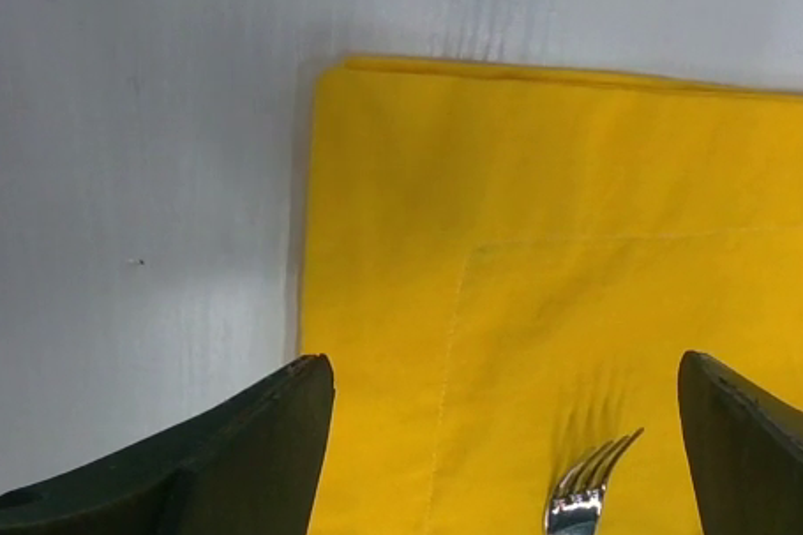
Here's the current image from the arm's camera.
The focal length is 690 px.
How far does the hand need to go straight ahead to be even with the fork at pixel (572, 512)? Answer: 0.7 in.
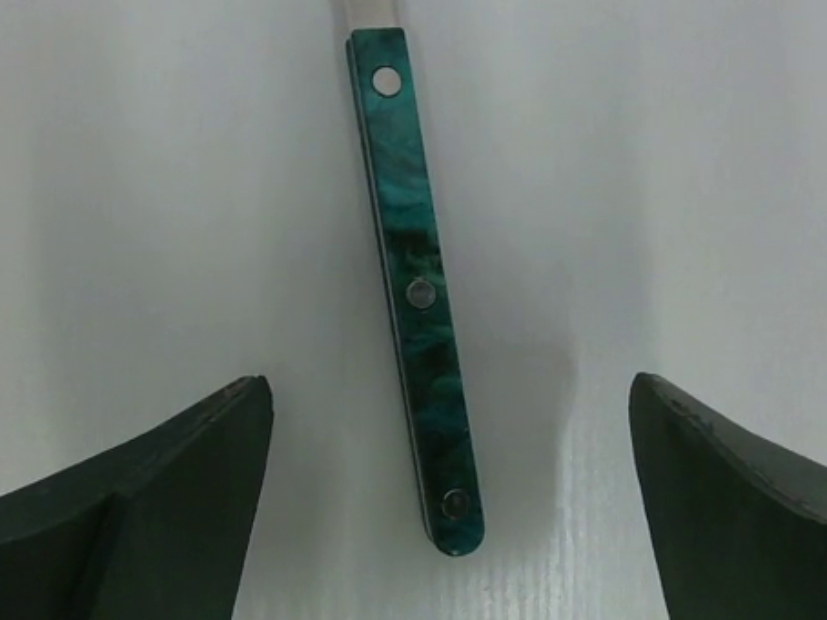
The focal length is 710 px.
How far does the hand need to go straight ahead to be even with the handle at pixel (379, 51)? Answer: 2.2 in.
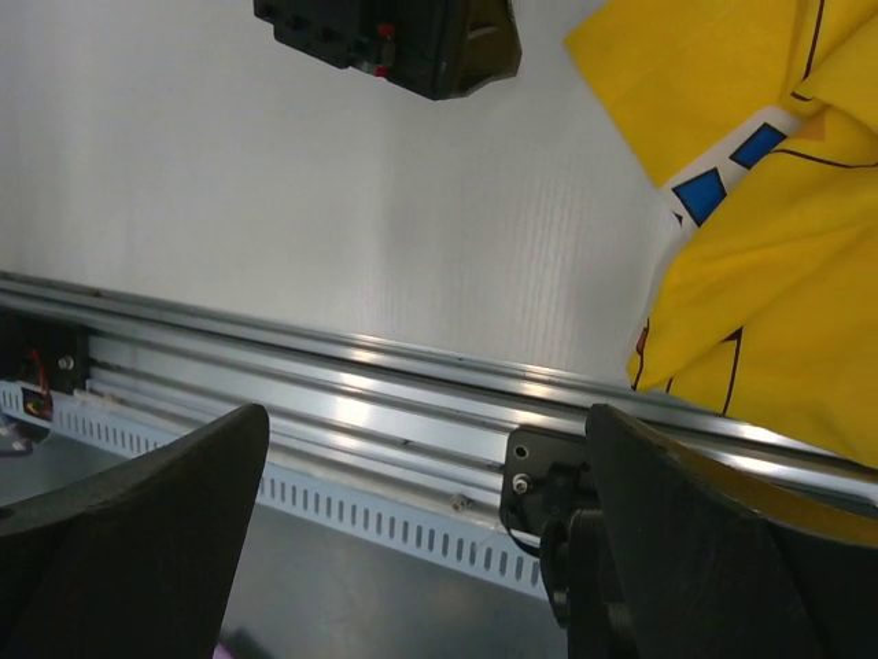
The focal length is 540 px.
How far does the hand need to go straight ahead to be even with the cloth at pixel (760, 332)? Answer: 3.8 in.
